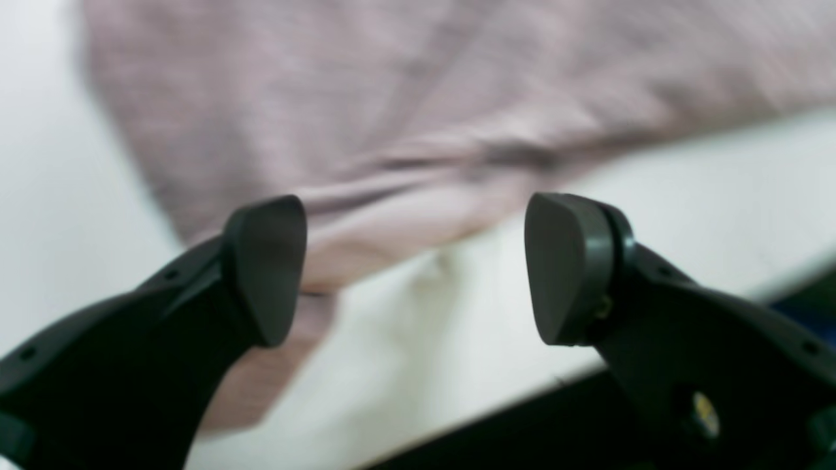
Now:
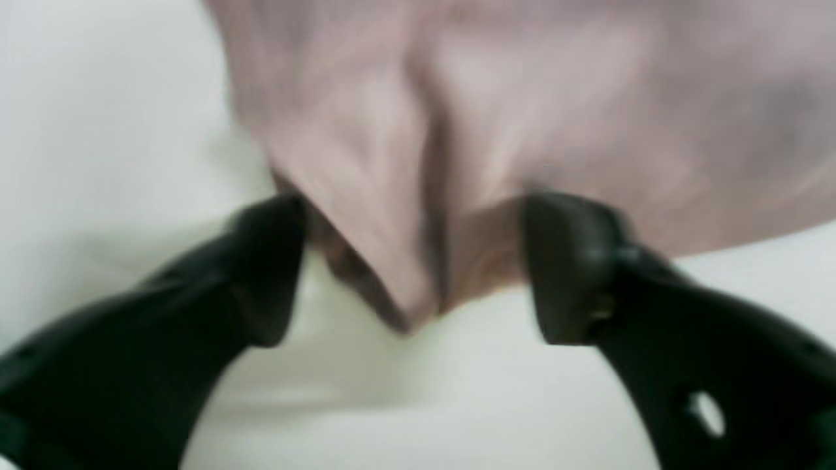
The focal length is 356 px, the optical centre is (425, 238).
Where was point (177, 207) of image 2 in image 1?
[25, 243]
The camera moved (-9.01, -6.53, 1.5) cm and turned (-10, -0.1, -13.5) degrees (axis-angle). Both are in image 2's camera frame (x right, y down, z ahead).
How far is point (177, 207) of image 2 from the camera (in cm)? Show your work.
Match in image 1: (25, 243)
Lens distortion: too large to triangulate
Estimated depth ≈ 16.6 cm
